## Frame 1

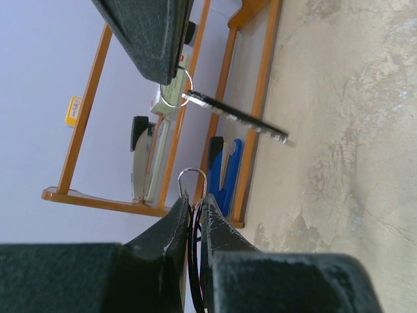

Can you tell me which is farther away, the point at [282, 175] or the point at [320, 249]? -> point at [282, 175]
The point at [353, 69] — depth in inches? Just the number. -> 12.7
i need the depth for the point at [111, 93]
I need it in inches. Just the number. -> 21.5
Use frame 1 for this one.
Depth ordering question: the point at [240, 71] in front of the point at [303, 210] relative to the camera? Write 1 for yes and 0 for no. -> 0
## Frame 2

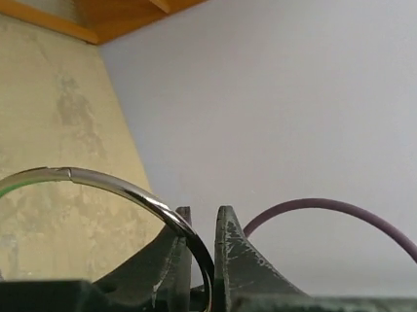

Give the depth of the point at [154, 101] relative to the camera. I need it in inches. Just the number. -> 28.2
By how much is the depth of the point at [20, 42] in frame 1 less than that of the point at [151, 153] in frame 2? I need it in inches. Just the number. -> 10.0
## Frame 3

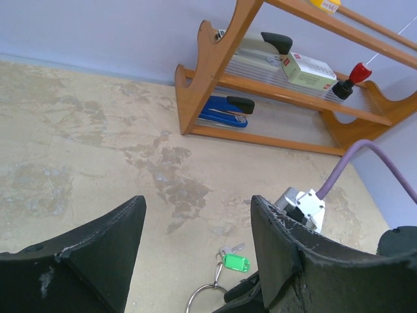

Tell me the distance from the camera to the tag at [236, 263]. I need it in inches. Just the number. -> 16.2
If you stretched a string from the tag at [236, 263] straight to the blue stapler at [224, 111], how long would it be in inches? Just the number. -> 12.5
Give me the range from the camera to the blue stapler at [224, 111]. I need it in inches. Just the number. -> 22.3
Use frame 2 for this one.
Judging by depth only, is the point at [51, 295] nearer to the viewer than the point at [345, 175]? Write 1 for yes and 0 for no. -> 1
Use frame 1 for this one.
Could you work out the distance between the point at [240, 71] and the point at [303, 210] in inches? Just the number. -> 15.0
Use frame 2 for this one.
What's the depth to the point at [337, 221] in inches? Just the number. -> 27.0
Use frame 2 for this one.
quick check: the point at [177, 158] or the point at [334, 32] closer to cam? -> point at [334, 32]
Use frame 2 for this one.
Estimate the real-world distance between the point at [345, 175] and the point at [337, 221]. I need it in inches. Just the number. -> 3.4
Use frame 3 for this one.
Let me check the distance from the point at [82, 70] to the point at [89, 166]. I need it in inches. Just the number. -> 9.3
